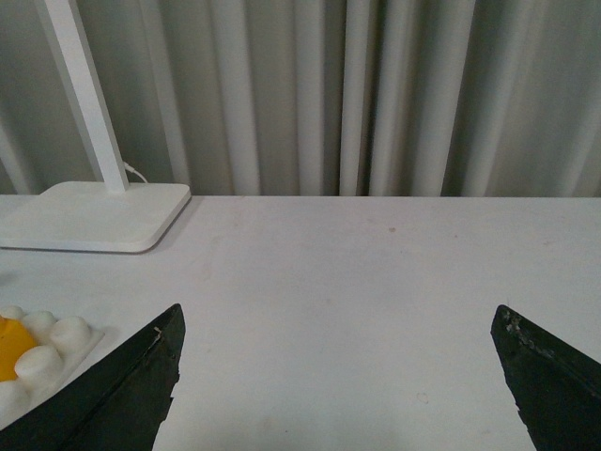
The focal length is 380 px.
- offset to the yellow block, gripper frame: 22 centimeters left, 13 centimeters down and 12 centimeters forward
